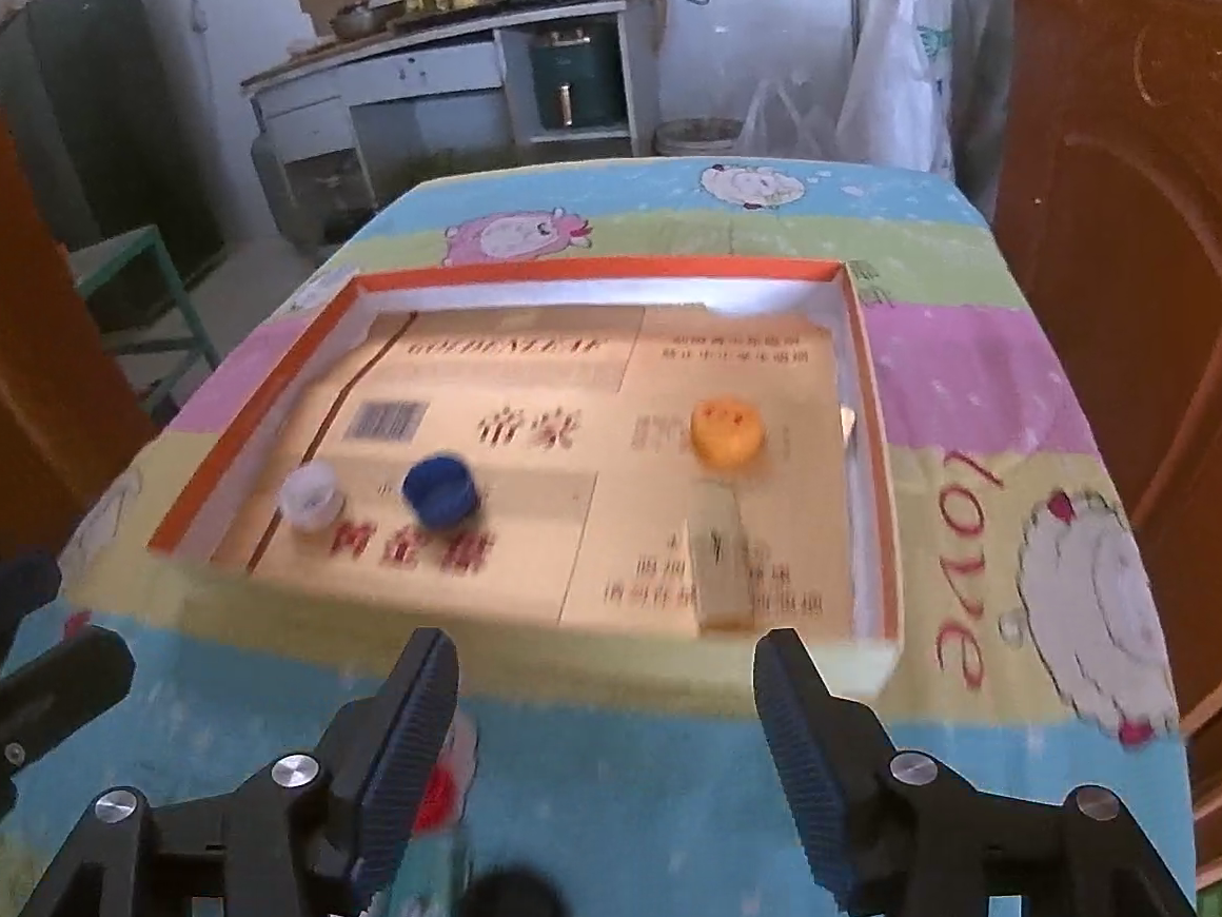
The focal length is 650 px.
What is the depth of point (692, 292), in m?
0.346
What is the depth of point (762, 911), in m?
0.148
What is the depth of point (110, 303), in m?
1.990
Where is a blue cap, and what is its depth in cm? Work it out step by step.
Position in the image: (438, 486)
Opposite edges: (413, 508), (470, 473)
Apparent span = √((470 - 413)² + (508 - 473)²) = 67 px
Actual span ≈ 2.8 cm
Distance = focal length · actual span / apparent span = 650 · 2.8 / 67 = 27.2 cm
